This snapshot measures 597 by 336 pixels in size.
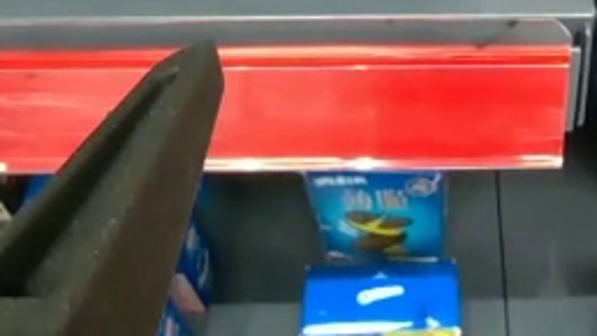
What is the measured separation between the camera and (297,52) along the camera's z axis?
0.215 metres

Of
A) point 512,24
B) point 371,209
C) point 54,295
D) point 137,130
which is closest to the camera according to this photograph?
point 54,295

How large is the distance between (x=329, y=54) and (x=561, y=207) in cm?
40.6

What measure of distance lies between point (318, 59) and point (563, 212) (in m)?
0.406

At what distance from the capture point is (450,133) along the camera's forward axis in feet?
0.716

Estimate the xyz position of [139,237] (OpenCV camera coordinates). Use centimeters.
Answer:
(-1.8, 0.8, 9.7)

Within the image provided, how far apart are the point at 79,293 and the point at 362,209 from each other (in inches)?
17.09

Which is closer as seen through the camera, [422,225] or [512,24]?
[512,24]

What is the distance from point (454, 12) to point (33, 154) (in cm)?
13.3

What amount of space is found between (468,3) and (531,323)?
14.77 inches

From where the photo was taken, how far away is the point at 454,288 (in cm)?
43.8

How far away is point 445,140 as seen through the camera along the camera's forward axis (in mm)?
219

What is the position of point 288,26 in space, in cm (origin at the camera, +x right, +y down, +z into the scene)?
(-0.2, -4.1, 21.9)

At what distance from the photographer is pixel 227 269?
58.4 centimetres

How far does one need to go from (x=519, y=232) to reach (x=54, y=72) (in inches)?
16.33

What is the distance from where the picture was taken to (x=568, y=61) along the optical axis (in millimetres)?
197

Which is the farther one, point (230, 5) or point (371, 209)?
point (371, 209)

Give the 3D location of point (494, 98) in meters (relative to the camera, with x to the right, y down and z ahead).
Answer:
(0.056, -0.019, 0.209)

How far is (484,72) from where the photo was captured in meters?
0.204

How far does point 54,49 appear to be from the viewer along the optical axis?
0.237m

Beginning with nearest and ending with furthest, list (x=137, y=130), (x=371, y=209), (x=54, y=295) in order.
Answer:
1. (x=54, y=295)
2. (x=137, y=130)
3. (x=371, y=209)

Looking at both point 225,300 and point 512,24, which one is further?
point 225,300

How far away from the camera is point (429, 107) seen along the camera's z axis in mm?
214
